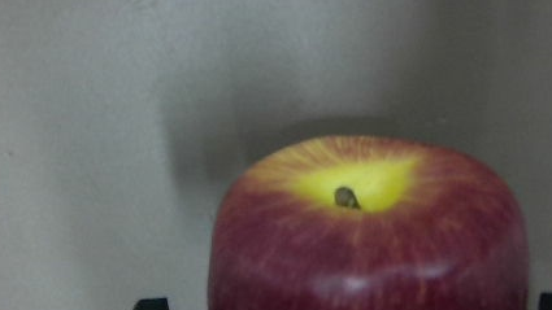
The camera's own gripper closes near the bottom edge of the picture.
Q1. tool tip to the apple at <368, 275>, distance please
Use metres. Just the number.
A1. 0.053

